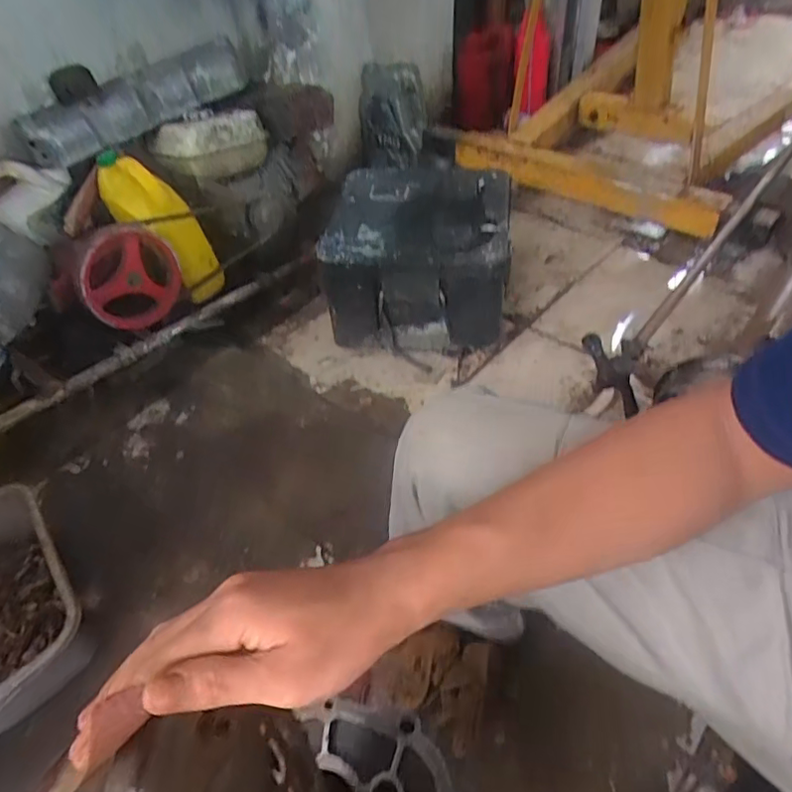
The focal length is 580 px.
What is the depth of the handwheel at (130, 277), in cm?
107.6
